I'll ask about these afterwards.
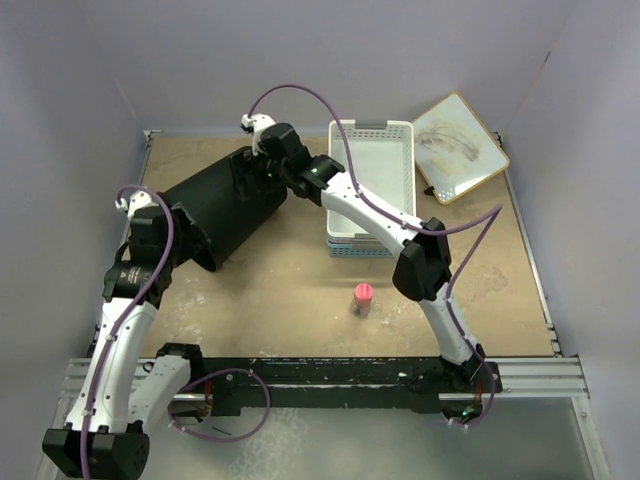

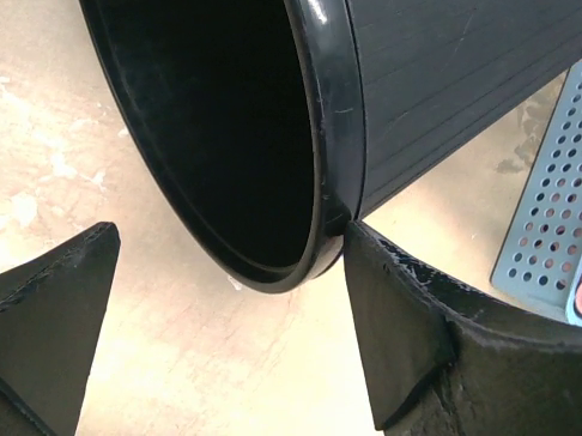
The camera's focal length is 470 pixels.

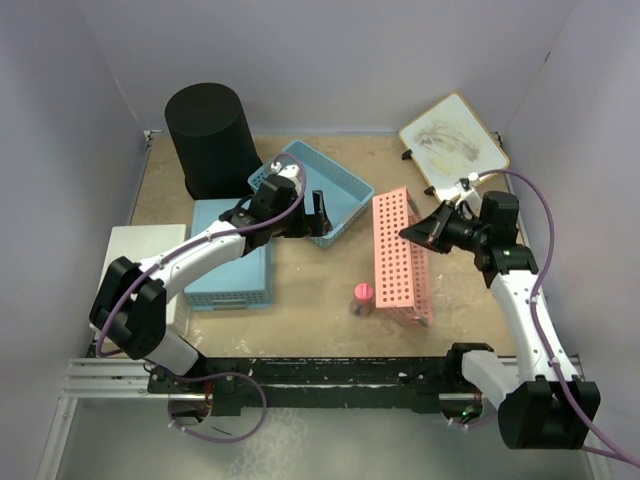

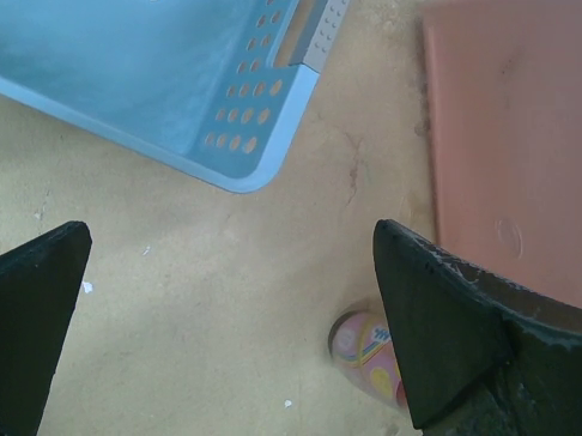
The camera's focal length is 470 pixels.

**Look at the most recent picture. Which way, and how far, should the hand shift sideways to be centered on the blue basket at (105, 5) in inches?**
Left: 2.8 inches.

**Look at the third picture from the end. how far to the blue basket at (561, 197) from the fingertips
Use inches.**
~14.5 inches.

